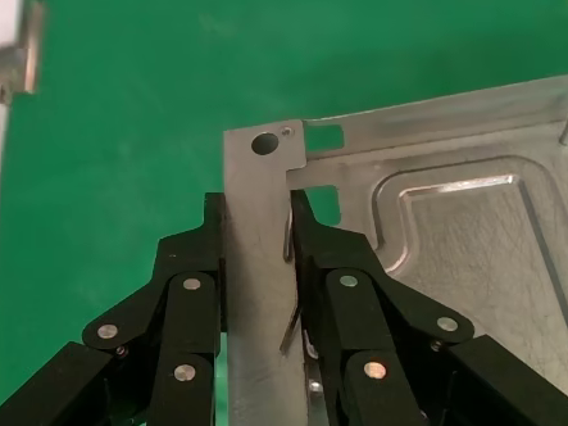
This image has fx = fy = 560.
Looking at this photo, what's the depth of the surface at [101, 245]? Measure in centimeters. 27.1cm.
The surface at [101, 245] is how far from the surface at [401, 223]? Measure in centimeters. 15.4cm.
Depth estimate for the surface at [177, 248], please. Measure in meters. 0.136m.
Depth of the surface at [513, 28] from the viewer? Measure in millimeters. 243mm.
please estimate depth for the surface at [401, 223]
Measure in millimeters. 187mm.
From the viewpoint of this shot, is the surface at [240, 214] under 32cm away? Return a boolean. True
